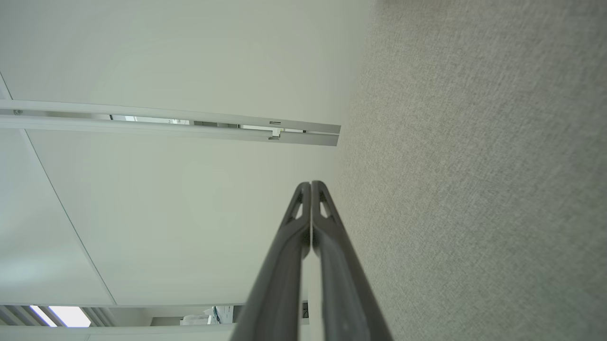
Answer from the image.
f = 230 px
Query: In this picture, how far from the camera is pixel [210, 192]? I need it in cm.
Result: 87.7
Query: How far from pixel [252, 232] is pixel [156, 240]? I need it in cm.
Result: 40.4
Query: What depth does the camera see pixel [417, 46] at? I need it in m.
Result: 0.218
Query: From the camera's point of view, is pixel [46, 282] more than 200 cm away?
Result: no
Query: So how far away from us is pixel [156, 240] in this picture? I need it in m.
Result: 0.979
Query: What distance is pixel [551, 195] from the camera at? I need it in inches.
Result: 4.4
